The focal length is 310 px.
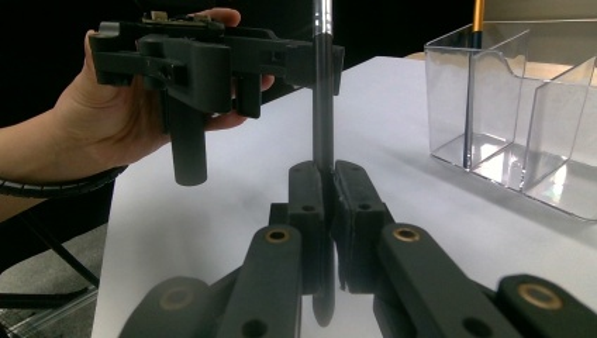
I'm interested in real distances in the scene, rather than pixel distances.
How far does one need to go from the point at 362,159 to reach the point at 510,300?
256mm

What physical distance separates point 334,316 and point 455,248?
0.287 ft

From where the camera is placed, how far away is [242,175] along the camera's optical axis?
0.337 m

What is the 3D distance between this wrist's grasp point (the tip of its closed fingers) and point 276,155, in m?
0.245

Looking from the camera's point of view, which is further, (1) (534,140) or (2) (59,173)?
(2) (59,173)

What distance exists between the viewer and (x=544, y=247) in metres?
0.178

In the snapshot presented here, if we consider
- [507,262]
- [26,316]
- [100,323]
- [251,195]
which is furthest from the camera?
[26,316]

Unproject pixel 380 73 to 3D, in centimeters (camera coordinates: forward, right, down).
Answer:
(49.7, 13.5, -15.4)

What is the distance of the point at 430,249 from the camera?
63mm

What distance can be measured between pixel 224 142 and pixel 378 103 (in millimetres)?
214

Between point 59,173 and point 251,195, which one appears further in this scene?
point 251,195

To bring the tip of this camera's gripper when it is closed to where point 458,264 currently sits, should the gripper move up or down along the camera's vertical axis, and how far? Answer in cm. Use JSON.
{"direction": "down", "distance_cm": 5.1}

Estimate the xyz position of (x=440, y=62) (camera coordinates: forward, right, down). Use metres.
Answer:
(0.223, 0.104, -0.077)

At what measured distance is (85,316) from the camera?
1.175 m

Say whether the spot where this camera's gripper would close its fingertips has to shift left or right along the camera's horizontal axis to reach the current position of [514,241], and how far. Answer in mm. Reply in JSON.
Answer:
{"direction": "right", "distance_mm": 124}

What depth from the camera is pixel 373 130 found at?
34.7 centimetres

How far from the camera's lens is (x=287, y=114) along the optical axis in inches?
17.67

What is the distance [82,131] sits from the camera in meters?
0.207

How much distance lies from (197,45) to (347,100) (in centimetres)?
35.7

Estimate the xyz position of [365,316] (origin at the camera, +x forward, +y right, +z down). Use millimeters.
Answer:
(172, 38, 83)

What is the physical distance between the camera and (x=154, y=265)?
25.1 centimetres

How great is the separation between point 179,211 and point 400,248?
28.5 cm

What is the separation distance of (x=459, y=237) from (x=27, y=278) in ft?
6.676

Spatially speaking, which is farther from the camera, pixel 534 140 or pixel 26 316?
pixel 26 316

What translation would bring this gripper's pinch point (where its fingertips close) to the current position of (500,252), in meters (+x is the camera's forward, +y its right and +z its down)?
(0.070, 0.113, 0.044)

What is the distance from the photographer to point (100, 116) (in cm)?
20.0

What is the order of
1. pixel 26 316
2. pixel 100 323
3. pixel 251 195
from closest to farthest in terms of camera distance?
pixel 100 323 → pixel 251 195 → pixel 26 316
